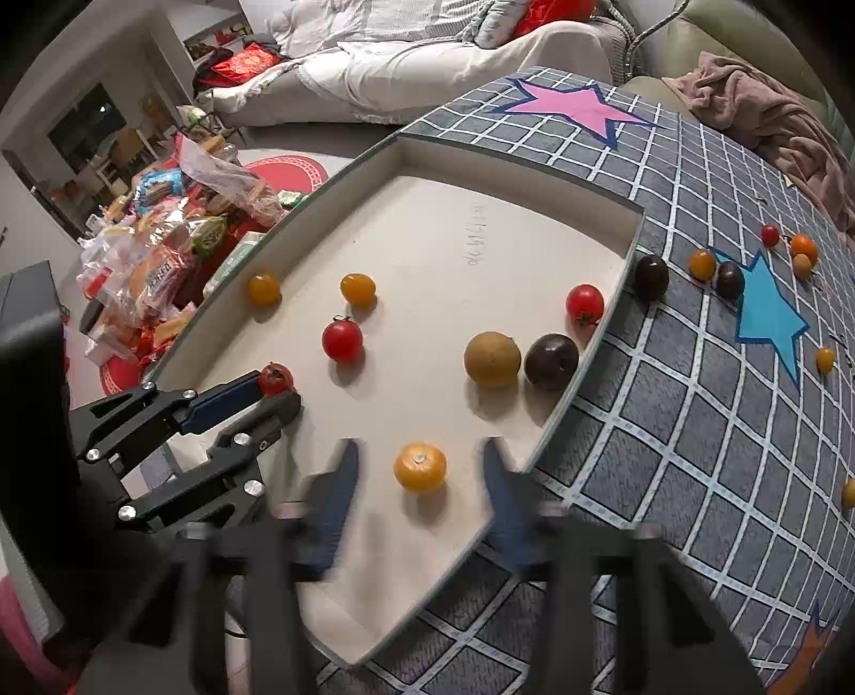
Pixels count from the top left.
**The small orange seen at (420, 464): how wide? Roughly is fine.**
2 centimeters

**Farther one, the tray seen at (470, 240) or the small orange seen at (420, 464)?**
the tray

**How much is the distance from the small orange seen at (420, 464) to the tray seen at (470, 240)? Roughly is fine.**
15 centimeters

